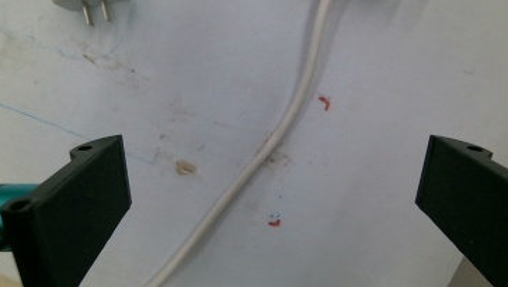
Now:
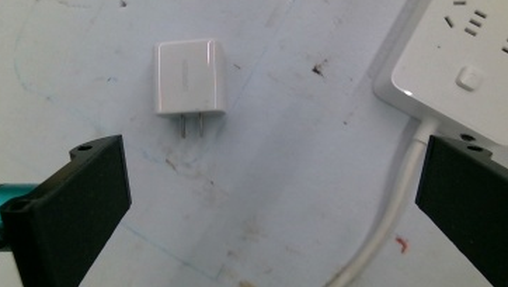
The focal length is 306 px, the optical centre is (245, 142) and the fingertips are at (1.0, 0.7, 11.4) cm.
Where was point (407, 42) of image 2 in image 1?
out of view
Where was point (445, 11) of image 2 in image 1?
out of view
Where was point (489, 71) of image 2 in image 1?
out of view
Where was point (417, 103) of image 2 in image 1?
out of view
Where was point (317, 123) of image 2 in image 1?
out of view
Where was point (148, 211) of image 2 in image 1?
[77, 109]
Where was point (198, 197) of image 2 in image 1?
[122, 87]
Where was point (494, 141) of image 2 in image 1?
out of view
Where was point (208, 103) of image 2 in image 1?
out of view
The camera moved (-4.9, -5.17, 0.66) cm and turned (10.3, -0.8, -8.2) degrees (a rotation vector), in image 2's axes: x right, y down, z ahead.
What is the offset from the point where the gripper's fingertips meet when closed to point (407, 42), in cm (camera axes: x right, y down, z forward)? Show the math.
In image 1: out of view, so can't triangulate
Estimated depth ≈ 19.1 cm
Right of the camera = (x - centre x) * depth / focal length = (407 - 245) * 19.1 / 306 = 10.1 cm
Down from the camera = (y - centre y) * depth / focal length = (42 - 142) * 19.1 / 306 = -6.2 cm
From the fingertips = (right, down, depth) - fingertips = (10.1, -6.2, 19.1) - (1.0, 0.7, 11.4) = (9.1, -6.9, 7.7) cm
Between the fingers? no
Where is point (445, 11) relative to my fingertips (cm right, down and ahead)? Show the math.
In image 1: out of view, so can't triangulate
Estimated depth ≈ 19.1 cm
Right of the camera = (x - centre x) * depth / focal length = (445 - 245) * 19.1 / 306 = 12.5 cm
Down from the camera = (y - centre y) * depth / focal length = (11 - 142) * 19.1 / 306 = -8.2 cm
From the fingertips = (right, down, depth) - fingertips = (12.5, -8.2, 19.1) - (1.0, 0.7, 11.4) = (11.5, -8.9, 7.7) cm
Between the fingers? no
